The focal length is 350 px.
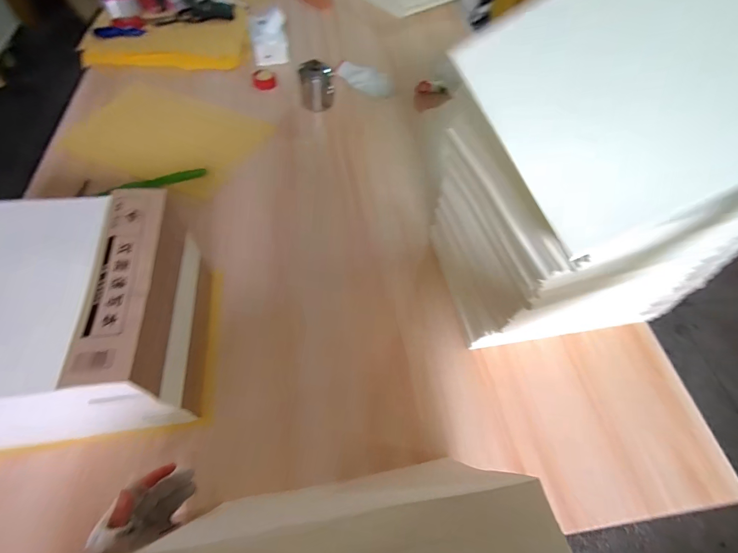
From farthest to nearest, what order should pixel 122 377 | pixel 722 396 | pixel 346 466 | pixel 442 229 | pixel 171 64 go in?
1. pixel 722 396
2. pixel 171 64
3. pixel 442 229
4. pixel 346 466
5. pixel 122 377

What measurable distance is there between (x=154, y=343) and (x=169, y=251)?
5.02 inches

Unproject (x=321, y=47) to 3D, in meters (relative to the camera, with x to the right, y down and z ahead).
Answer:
(-0.151, -0.738, 1.139)

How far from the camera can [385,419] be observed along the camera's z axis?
0.558 meters

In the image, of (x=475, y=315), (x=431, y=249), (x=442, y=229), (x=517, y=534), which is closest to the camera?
(x=517, y=534)

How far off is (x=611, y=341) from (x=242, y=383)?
66.8 cm

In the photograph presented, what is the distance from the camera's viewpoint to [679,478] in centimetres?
54.0

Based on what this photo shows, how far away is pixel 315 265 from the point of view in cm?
71.0

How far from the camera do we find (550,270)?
385 mm

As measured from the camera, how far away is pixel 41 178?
745mm

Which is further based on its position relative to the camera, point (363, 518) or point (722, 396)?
point (722, 396)

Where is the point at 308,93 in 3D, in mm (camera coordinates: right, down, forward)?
(-159, -483, 936)

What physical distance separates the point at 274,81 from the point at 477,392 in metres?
0.997

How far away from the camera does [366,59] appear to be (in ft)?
3.698

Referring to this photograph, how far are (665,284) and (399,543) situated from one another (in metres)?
0.611

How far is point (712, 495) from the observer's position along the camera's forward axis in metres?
0.530

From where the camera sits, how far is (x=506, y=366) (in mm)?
618

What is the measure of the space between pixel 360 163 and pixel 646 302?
648mm

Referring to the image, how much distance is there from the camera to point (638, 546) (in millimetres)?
1163

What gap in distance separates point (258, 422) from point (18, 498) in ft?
1.033

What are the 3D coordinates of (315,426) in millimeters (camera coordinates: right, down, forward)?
(-84, 236, 559)

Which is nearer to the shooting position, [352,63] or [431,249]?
[431,249]

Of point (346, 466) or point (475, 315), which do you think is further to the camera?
point (475, 315)
